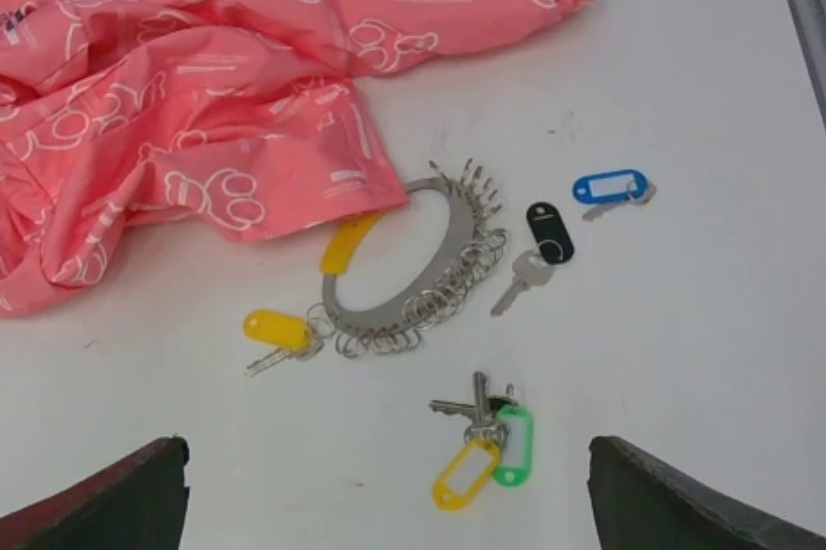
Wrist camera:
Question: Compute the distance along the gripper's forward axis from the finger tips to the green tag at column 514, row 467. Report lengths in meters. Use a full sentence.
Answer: To be level with the green tag at column 514, row 467, the gripper must still advance 0.133m.

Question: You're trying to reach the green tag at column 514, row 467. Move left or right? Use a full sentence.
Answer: Measured against the claw, the green tag at column 514, row 467 lies right.

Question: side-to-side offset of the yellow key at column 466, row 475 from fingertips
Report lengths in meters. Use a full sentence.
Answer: Lining my fingers up with the yellow key at column 466, row 475 takes a sideways move of 0.043m right.

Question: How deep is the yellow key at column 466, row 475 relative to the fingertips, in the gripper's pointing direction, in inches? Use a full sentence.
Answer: The along-axis distance from the fingertips to the yellow key at column 466, row 475 works out to 5.1in.

